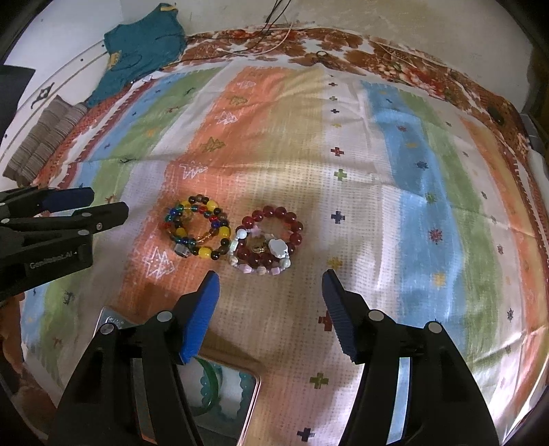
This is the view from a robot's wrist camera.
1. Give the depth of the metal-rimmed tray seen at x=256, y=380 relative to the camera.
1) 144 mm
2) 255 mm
1
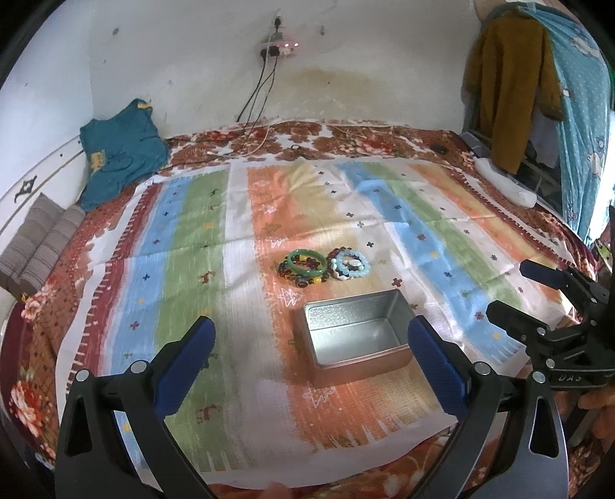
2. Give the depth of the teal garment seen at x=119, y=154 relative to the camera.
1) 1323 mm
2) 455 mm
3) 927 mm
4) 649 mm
4
